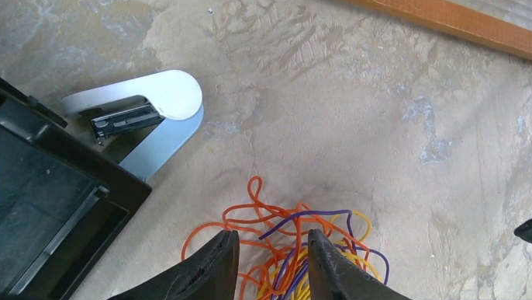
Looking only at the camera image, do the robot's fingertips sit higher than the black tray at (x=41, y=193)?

no

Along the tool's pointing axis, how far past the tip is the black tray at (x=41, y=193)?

~2.8 cm

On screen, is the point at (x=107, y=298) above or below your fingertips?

below

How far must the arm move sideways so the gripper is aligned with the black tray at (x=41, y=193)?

11.9 cm left

